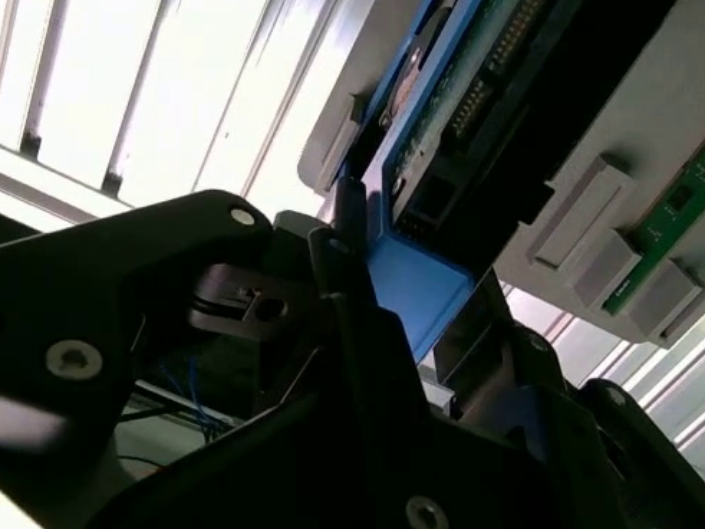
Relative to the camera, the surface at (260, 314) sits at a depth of 0.108 metres.
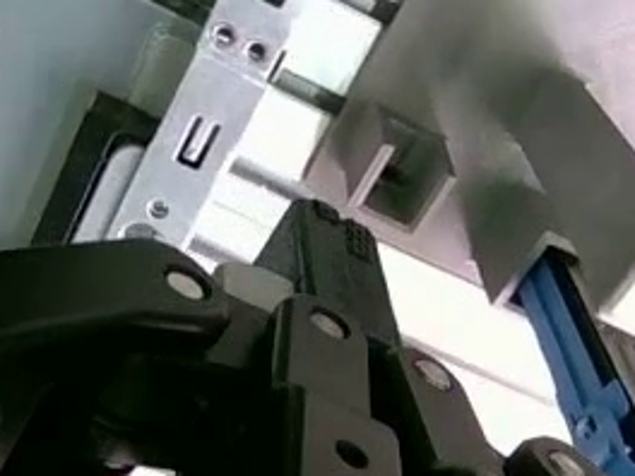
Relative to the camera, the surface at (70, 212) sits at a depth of 0.206 metres.
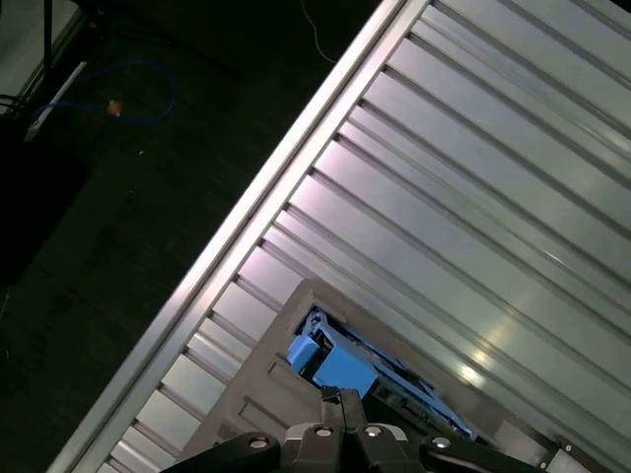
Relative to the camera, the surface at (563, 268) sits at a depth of 0.355 metres.
